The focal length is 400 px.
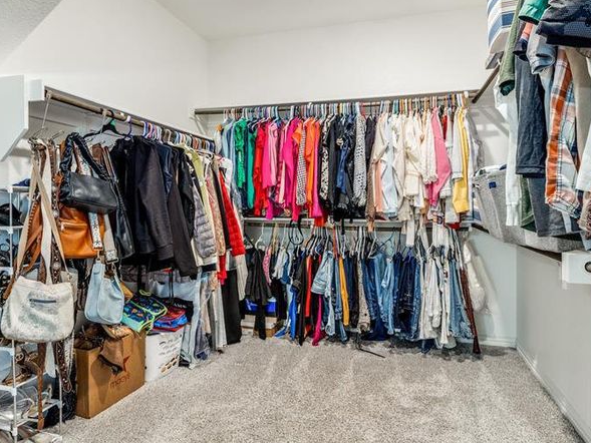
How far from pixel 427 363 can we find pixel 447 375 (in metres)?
0.19

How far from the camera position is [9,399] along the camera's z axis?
1946 mm

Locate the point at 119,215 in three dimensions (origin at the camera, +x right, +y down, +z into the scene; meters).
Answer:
(-0.94, -0.03, 2.11)

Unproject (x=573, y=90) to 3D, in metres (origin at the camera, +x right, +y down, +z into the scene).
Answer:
(0.62, -0.30, 0.89)

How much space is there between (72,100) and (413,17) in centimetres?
271

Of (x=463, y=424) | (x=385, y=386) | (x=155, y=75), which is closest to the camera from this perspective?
(x=463, y=424)

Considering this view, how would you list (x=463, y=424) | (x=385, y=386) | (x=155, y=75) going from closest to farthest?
(x=463, y=424)
(x=385, y=386)
(x=155, y=75)

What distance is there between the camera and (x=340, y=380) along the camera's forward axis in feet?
8.36

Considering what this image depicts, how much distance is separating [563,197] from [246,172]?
8.56 feet

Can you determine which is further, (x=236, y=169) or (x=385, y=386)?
(x=236, y=169)

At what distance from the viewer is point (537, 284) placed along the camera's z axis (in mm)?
2629

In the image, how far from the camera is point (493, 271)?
125 inches

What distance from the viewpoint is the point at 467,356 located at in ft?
9.66

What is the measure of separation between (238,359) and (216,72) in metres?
2.57

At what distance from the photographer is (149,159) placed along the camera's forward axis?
2264 mm

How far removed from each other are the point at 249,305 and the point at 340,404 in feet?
4.55

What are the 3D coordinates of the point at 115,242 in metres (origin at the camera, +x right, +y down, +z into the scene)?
(-0.96, 0.11, 2.12)

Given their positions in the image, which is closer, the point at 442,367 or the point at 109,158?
the point at 109,158

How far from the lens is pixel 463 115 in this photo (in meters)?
2.89

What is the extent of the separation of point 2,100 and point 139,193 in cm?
76

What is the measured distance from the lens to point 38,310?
1.63 m

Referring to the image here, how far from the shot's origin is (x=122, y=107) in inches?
105

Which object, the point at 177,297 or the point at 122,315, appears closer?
the point at 122,315
